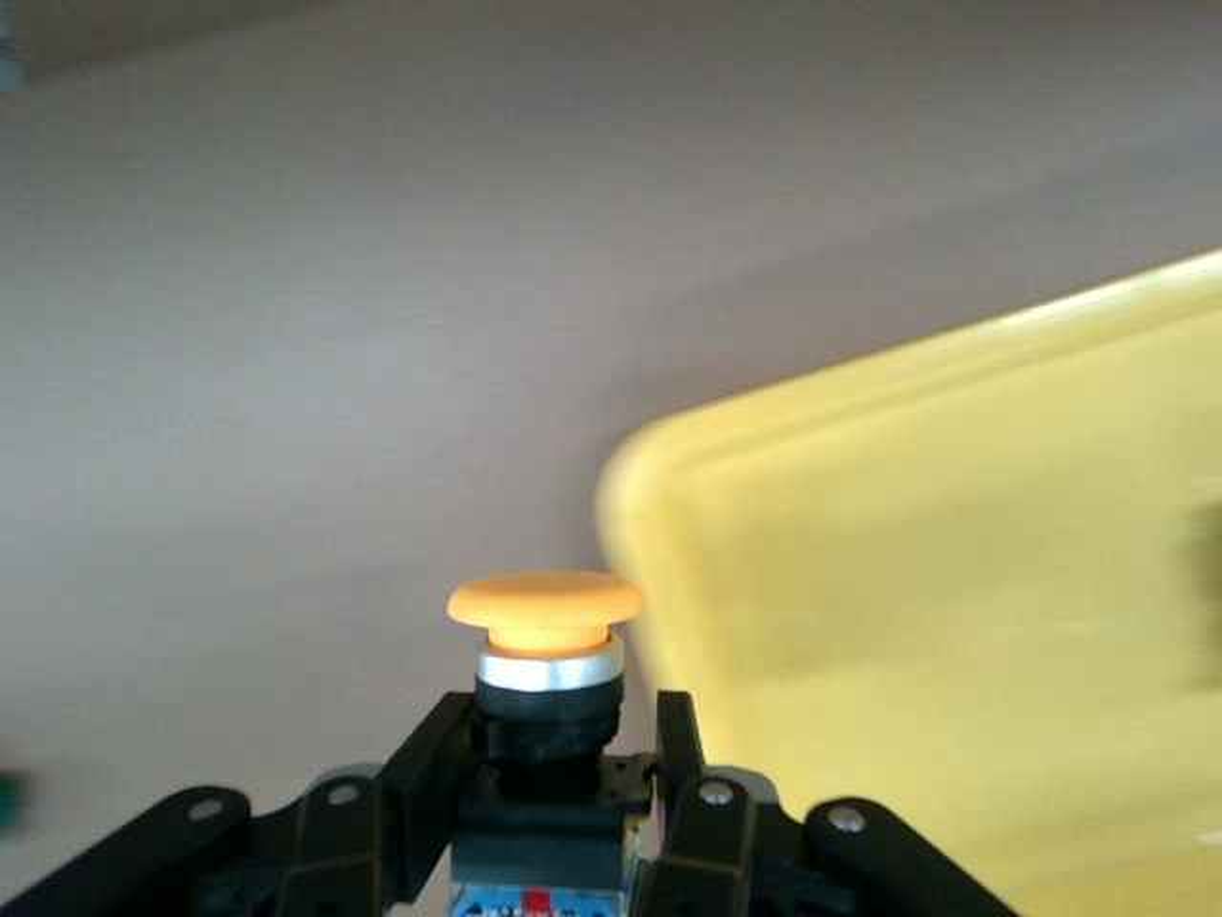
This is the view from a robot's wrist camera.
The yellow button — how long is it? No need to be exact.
0.04m
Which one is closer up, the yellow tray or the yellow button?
the yellow button
